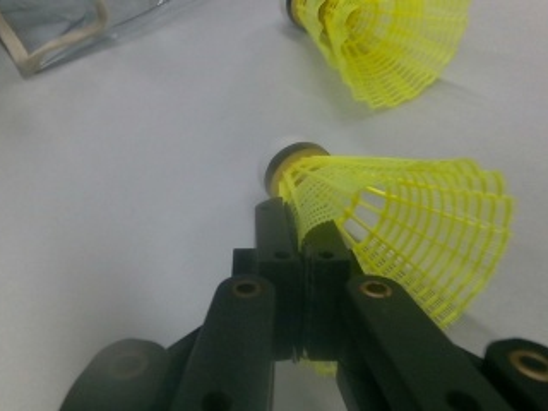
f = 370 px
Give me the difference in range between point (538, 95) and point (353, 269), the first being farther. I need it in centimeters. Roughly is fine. 10 centimetres
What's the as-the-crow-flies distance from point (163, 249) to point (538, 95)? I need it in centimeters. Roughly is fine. 18 centimetres
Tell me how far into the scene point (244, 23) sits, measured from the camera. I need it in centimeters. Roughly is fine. 25 centimetres
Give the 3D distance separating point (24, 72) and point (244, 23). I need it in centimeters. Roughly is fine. 15 centimetres
